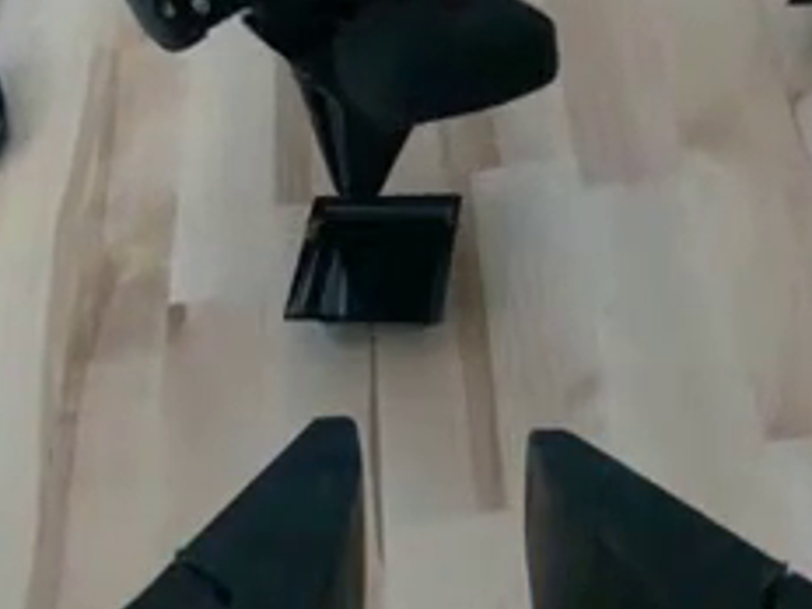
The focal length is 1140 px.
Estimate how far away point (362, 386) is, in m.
0.426
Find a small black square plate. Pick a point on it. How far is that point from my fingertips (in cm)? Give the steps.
Where the fingertips would meet: pixel (454, 474), depth ≈ 11.0 cm
Small black square plate: pixel (383, 243), depth ≈ 45.0 cm
Ahead = object depth − fingertip depth = 45.0 − 11.0 = 34.0 cm
Right of the fingertips ≈ 0.3 cm
Down from the fingertips ≈ -3.2 cm
Distance = √(ahead² + right² + down²) = √(34.0² + 0.3² + (-3.2)²) = 34.2 cm
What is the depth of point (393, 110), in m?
0.341
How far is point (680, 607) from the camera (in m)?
0.070
